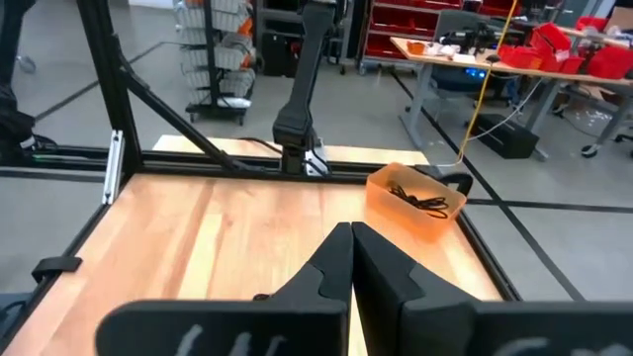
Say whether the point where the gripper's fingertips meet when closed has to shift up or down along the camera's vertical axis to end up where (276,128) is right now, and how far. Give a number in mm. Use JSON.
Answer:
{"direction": "up", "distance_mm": 127}

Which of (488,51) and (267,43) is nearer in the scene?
(488,51)

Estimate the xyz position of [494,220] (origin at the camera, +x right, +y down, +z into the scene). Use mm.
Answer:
(1128, 264, 2043)

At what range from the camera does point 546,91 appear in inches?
111.16

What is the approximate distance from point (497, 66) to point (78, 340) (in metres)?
2.719

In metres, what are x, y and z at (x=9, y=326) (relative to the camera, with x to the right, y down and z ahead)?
(-0.402, 0.193, 0.414)

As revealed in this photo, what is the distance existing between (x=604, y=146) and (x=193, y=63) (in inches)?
156.70

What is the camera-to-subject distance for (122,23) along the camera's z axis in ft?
16.076

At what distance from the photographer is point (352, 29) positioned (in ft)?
13.259

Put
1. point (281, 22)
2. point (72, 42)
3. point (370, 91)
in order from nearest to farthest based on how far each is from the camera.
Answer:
point (281, 22) → point (370, 91) → point (72, 42)

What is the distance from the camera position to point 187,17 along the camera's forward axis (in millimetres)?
2261

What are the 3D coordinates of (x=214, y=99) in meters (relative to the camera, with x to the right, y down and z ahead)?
(-0.850, -0.648, 2.603)

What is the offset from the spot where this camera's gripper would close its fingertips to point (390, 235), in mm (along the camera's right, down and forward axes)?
(133, 96, 532)

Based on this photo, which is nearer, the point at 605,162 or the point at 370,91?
the point at 605,162

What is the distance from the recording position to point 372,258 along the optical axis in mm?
76

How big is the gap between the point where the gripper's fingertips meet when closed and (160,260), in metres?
0.515

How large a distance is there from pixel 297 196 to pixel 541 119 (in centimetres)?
314.5

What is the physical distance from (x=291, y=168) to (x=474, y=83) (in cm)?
293.8

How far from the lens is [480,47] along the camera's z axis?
8.337 feet

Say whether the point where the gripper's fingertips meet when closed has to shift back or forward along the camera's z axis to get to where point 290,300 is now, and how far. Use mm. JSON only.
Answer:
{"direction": "back", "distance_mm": 51}

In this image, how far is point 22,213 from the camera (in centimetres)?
164.5

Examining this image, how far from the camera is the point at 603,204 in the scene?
233.5cm

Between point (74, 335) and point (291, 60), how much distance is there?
3.599 meters

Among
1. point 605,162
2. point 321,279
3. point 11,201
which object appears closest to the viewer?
point 321,279

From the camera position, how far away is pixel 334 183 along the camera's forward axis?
2.514ft

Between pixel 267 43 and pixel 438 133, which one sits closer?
pixel 438 133

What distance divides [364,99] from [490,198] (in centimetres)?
183.3
